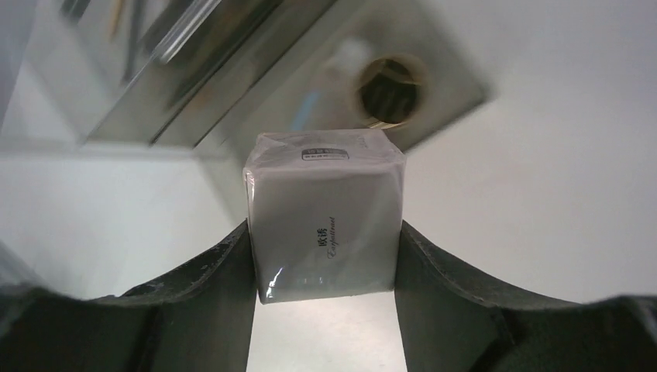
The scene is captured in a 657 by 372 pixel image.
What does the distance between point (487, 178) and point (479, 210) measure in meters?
0.028

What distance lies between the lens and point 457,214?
0.294m

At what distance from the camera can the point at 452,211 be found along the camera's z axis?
295 mm

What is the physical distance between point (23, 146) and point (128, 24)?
36.2cm

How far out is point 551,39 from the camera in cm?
26.5

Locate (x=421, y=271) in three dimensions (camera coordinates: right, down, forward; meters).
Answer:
(0.026, 0.025, 0.098)

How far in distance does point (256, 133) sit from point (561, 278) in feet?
1.008

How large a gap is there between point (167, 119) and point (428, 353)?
240mm

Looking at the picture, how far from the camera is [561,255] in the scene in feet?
0.888

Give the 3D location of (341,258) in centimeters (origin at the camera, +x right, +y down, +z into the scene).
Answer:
(0.3, 2.5, 11.6)

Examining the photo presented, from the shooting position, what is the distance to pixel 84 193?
43.3cm

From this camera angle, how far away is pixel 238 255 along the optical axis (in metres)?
0.103

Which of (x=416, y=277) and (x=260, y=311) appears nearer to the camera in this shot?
(x=416, y=277)

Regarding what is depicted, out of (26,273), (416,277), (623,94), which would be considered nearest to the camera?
(416,277)

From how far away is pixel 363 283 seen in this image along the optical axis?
120 millimetres

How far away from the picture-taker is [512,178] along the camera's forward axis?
279 mm

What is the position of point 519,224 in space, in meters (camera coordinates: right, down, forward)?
(0.158, 0.032, 0.279)

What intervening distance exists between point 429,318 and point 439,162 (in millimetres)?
225

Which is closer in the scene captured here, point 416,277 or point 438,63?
point 416,277

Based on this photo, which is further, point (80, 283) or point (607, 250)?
point (80, 283)

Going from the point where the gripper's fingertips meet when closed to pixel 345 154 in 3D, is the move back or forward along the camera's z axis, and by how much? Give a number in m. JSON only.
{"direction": "back", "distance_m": 0.032}

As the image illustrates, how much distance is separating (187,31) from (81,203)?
369mm

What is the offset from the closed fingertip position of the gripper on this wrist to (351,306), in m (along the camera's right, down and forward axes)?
(0.021, 0.101, 0.179)

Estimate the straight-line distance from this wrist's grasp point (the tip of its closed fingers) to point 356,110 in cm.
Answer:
15.5

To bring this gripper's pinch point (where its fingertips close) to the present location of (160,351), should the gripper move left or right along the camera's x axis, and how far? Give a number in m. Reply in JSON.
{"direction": "left", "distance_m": 0.027}

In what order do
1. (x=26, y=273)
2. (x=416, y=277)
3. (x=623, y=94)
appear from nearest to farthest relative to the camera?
(x=416, y=277)
(x=623, y=94)
(x=26, y=273)

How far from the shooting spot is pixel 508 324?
0.051 metres
